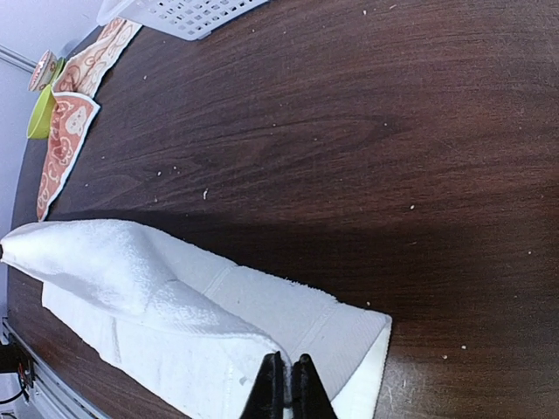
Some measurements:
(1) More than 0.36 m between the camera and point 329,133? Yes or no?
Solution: no
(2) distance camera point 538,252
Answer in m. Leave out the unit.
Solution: 0.119
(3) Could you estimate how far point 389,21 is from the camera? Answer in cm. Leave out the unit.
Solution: 18.6
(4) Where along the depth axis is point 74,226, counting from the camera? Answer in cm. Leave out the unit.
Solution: 20.4
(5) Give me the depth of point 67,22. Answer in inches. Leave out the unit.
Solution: 19.2
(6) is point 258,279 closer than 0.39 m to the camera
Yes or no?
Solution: yes
